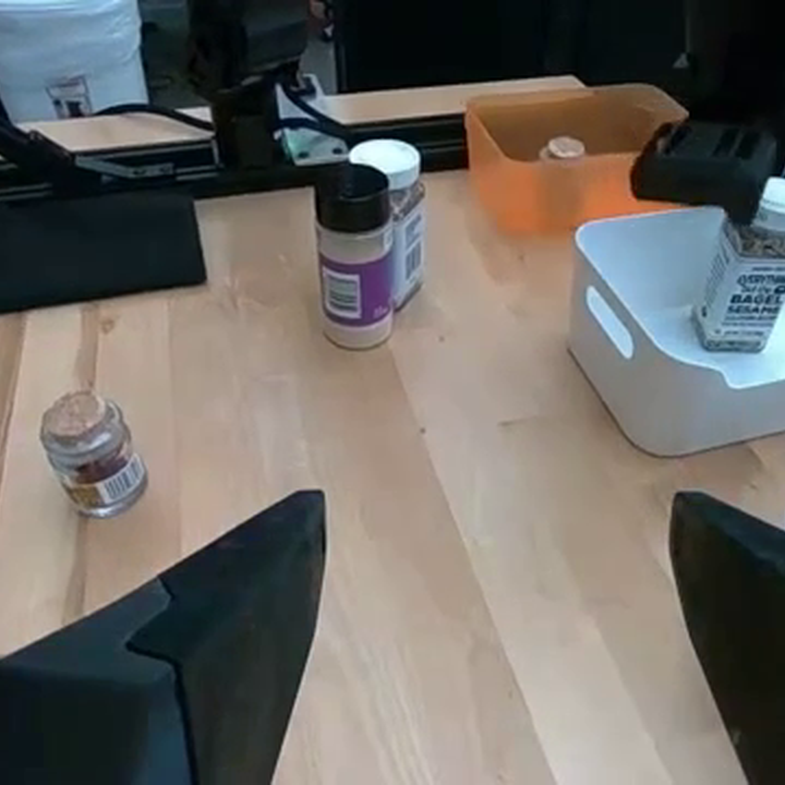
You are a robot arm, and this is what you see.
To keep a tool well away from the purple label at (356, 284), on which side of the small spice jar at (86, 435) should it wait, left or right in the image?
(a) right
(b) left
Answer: (b) left
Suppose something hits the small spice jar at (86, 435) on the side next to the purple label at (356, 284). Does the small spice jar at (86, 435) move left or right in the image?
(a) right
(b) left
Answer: (b) left
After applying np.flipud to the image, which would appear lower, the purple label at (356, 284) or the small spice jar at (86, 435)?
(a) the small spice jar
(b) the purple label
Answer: (b) the purple label
